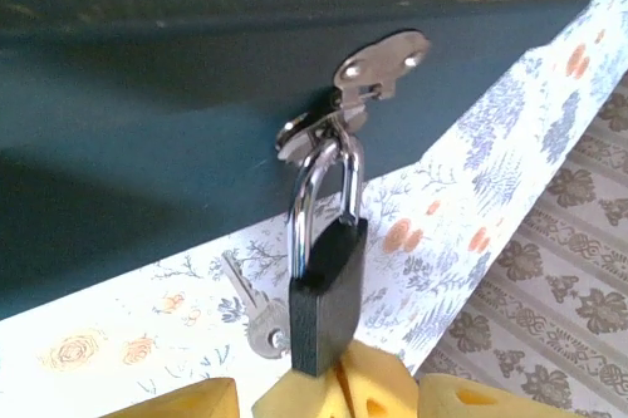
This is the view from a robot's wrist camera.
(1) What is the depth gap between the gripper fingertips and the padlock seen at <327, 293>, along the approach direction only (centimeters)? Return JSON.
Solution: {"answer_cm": 2.2}
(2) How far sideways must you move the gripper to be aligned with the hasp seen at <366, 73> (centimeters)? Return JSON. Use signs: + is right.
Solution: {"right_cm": 0.7}
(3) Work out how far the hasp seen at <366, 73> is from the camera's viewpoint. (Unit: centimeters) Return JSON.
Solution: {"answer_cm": 9.0}
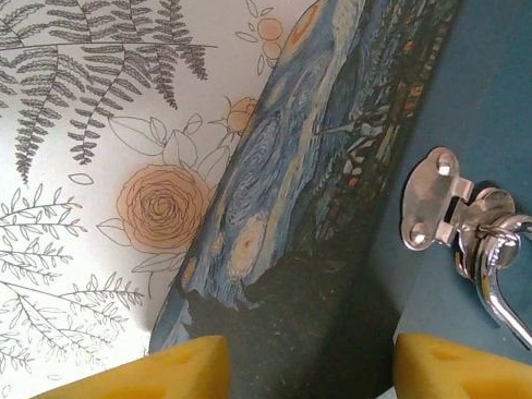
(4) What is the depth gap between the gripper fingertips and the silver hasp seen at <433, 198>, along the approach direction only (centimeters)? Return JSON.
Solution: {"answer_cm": 0.9}
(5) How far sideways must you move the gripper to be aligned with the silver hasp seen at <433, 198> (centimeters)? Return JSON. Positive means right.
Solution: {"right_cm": 2.4}
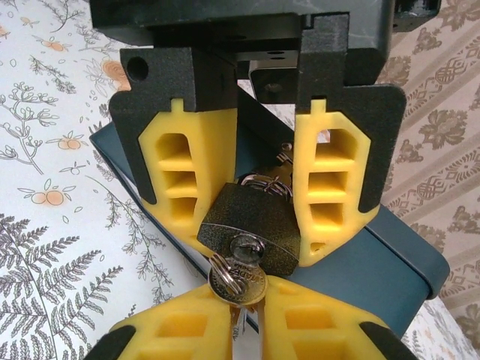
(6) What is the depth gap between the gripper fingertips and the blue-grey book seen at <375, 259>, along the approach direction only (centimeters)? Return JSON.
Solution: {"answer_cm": 2.8}
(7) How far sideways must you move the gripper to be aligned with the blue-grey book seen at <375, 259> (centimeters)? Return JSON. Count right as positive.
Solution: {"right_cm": 5.6}
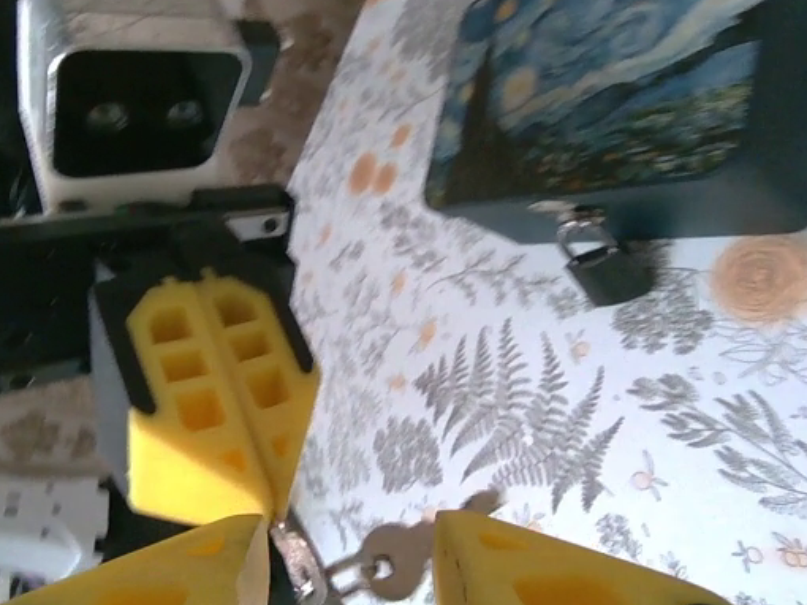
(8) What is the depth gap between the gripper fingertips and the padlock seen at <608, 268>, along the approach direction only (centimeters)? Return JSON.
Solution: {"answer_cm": 20.6}
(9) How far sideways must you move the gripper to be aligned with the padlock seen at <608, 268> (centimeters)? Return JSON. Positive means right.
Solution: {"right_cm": 12.8}
